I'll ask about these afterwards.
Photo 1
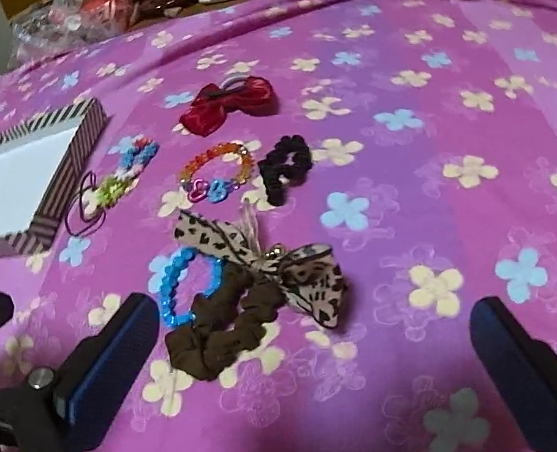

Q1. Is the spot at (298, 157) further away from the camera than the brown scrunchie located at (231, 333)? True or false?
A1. True.

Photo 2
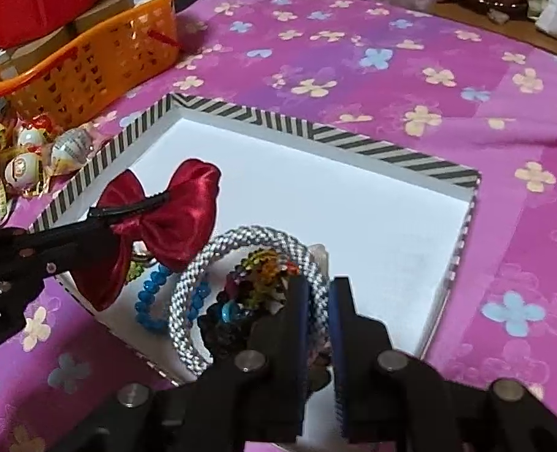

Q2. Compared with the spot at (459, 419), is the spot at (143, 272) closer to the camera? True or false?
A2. False.

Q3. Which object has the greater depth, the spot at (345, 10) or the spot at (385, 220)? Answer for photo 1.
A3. The spot at (345, 10).

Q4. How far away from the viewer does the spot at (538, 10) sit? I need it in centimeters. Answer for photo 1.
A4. 44.4 centimetres.

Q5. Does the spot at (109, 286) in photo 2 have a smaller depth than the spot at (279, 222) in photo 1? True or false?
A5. True.

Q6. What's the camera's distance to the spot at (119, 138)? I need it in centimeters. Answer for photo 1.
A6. 42.7 centimetres.

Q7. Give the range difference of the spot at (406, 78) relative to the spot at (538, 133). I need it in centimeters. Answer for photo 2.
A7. 11.4 centimetres.

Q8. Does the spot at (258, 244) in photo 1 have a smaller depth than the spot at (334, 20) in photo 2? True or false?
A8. True.

